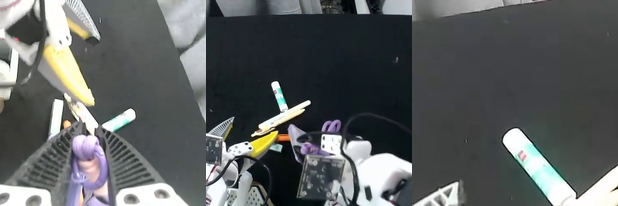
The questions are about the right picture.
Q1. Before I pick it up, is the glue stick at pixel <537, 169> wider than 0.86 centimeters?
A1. Yes

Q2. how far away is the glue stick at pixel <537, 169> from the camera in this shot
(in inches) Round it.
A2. 13 inches

